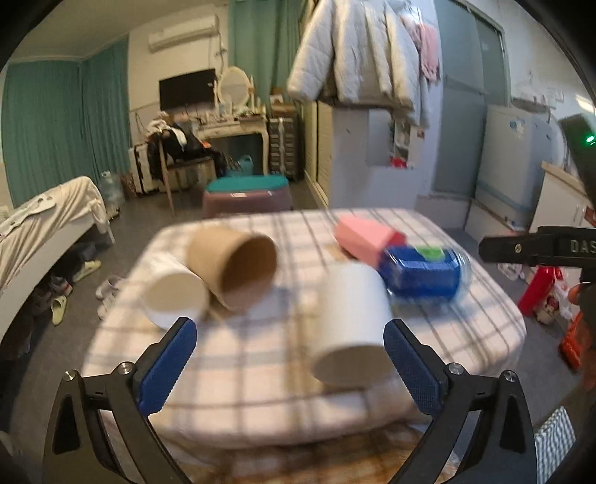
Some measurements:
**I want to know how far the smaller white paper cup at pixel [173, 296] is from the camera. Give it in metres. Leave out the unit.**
0.216

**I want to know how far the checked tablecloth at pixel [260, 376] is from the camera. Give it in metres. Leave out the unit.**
0.185

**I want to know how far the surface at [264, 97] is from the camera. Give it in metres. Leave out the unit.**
2.139

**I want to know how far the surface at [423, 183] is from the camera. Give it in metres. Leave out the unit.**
1.309

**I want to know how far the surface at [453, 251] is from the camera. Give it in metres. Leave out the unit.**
0.223

